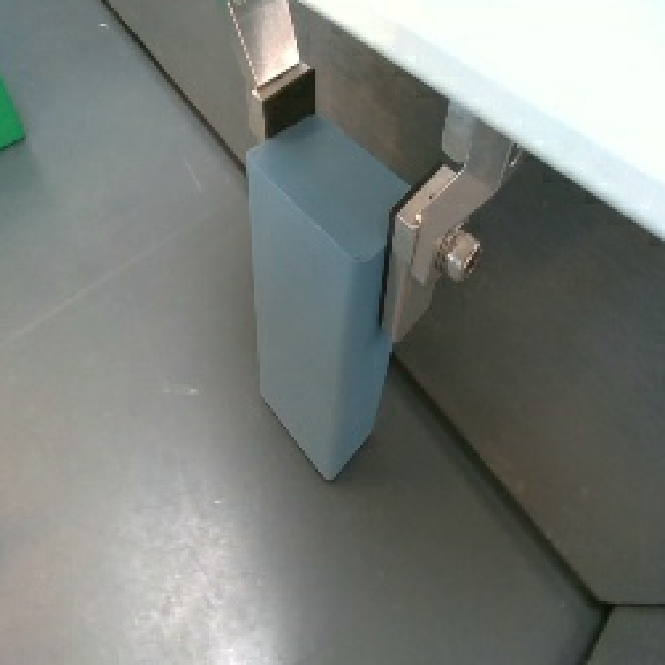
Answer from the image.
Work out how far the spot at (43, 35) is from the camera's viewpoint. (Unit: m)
The depth is 0.325 m.
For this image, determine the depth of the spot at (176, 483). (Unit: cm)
About 18.1 cm.
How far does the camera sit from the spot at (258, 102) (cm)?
12.6 cm, roughly.
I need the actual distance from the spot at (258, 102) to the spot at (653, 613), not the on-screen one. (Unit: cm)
Around 20.1 cm, point to point.
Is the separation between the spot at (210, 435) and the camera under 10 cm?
no
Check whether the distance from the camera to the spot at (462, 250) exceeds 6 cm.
yes
